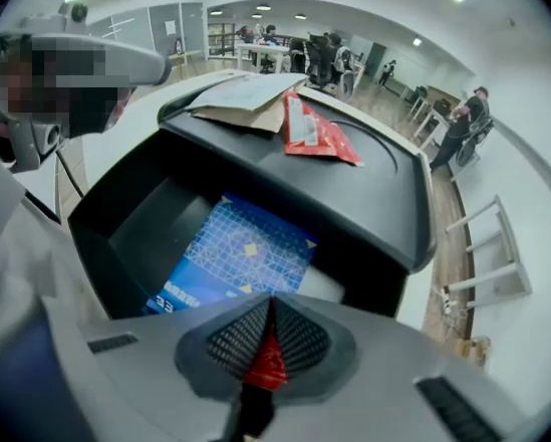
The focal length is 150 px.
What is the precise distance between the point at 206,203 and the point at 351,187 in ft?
0.422

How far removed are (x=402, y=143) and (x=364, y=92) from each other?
14.973 feet

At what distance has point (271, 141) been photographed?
10.3 cm

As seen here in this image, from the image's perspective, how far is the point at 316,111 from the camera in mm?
140

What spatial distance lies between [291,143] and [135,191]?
15.9 cm

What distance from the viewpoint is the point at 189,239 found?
5.00 inches

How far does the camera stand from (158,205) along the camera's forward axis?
0.135 metres

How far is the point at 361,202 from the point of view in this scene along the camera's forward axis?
8.8cm

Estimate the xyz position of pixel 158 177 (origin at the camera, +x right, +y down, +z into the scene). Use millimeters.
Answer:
(-128, -47, 137)

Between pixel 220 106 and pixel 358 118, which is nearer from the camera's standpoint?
pixel 220 106

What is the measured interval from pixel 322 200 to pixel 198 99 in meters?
0.145

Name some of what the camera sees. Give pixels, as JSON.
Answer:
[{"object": "small red packet", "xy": [270, 364]}]

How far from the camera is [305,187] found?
0.286ft

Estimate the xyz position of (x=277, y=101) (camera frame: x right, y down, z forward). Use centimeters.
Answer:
(0.2, -9.3, 10.0)

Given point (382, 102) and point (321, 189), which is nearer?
point (321, 189)

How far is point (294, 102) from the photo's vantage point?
98 millimetres

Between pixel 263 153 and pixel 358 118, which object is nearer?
pixel 263 153

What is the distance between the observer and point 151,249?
11.8 centimetres
